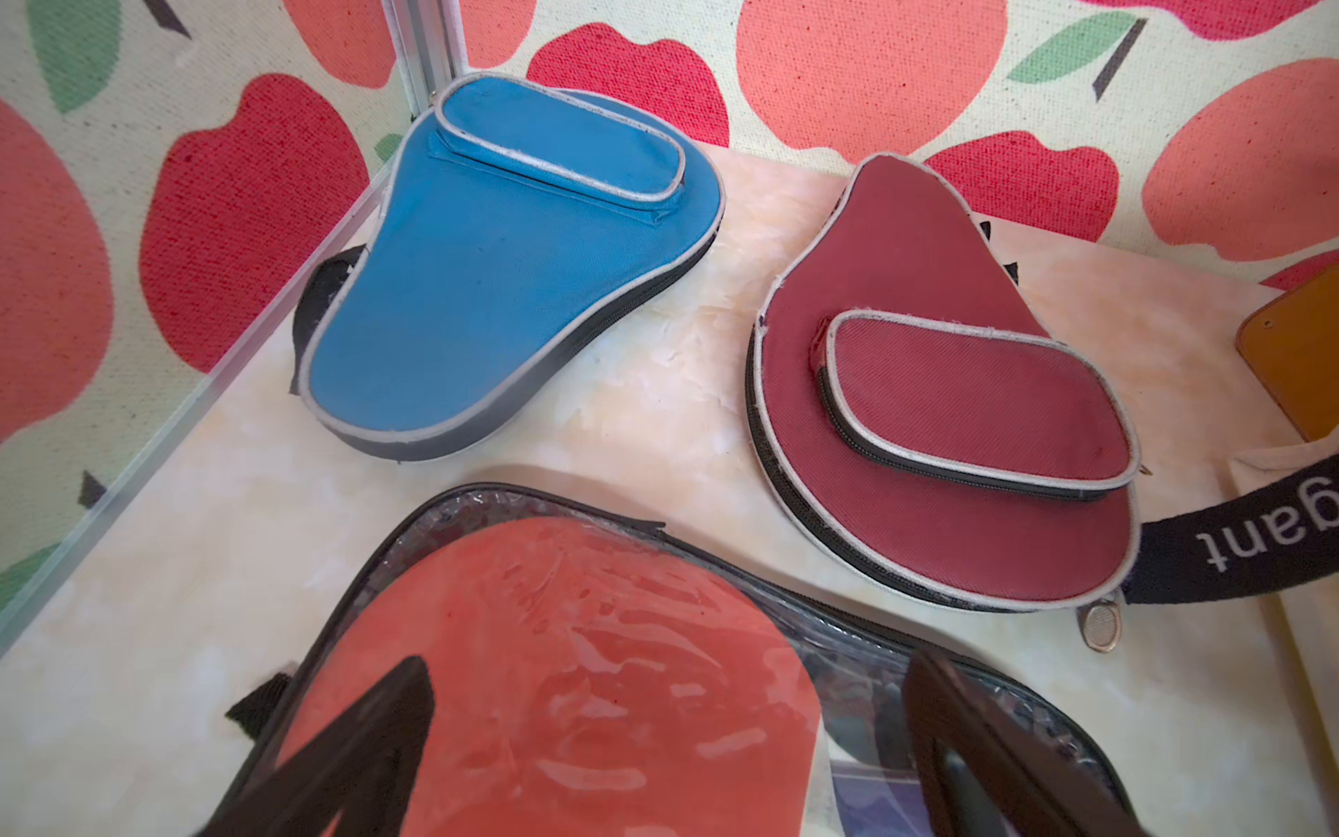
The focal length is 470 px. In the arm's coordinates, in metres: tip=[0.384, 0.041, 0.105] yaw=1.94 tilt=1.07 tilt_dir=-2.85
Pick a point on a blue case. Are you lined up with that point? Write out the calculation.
Blue case: at (555, 204)
Where the gripper would land if it went straight down: (632, 704)
Error right in the picture ≈ -0.050 m
Error up in the picture ≈ 0.222 m
Picture right, in the arm's axes = (cos(yaw), sin(yaw)) = (cos(1.94), sin(1.94)) = (-0.361, 0.933)
Picture up, in the arm's axes = (-sin(yaw), cos(yaw)) = (-0.933, -0.361)
Move = error right × picture right + error up × picture up = -0.050 × (-0.361, 0.933) + 0.222 × (-0.933, -0.361) = (-0.189, -0.127) m
Goal = tip + move = (0.384, 0.041) + (-0.189, -0.127) = (0.195, -0.086) m
Distance to move = √((-0.189)² + (-0.127)²) = 0.228 m
Lined up (within 0.02 m)? 0.228 ≥ 0.02, so no
